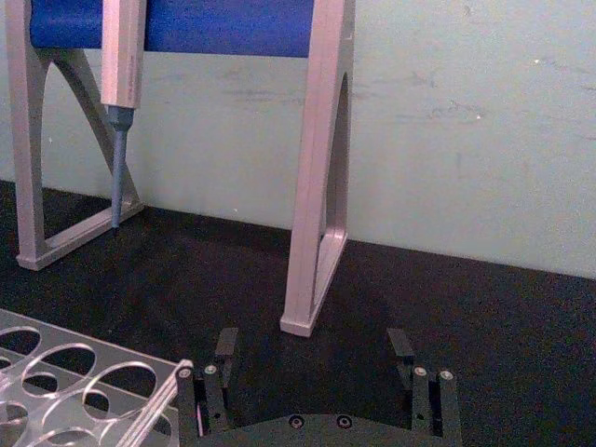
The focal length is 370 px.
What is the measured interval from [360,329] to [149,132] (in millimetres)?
357

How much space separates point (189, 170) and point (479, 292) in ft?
1.194

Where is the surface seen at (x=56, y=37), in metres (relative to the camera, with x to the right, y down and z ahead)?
(-0.206, -0.160, 0.312)

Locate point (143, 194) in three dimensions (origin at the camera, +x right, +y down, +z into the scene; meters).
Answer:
(-0.212, -0.041, 0.509)

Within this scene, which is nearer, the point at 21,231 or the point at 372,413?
the point at 372,413

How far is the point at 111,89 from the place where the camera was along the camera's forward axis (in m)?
0.272

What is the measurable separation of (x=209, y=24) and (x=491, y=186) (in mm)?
306

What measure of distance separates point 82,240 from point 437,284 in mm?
384

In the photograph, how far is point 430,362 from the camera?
0.273 m

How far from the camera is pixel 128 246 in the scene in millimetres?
414

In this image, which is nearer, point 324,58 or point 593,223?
point 324,58

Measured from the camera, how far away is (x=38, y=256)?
364 millimetres

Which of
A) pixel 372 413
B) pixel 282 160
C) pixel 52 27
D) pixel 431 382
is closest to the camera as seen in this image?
pixel 431 382

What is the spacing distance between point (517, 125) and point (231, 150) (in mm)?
306

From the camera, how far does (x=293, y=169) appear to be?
434 millimetres

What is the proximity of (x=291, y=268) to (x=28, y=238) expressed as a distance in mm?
271

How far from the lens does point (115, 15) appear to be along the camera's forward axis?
0.259 metres

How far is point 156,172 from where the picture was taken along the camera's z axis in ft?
1.608

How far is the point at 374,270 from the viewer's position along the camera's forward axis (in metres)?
0.381

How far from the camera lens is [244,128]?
1.410 ft

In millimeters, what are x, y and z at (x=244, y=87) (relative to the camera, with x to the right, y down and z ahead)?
(-58, -153, 409)

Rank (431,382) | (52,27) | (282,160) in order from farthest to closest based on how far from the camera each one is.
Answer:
(282,160) > (52,27) > (431,382)

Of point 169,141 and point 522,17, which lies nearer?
point 522,17
